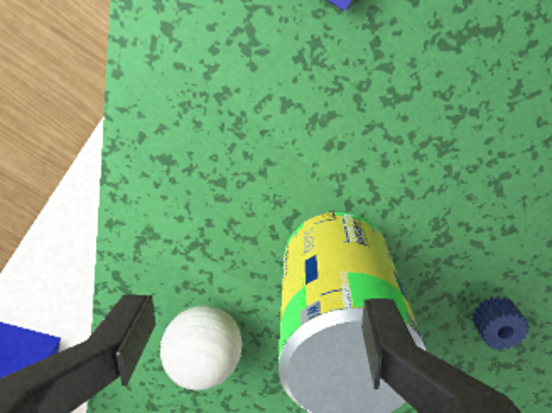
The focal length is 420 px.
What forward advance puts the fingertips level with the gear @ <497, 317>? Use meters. Something like 0.145m.
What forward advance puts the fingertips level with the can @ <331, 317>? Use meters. Something like 0.056m.
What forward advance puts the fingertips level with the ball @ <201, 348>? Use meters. Something like 0.116m.
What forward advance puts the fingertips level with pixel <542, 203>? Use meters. Something like 0.164m.
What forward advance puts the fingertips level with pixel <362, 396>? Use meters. Something like 0.055m.
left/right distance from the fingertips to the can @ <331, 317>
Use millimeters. Just about 27mm right.
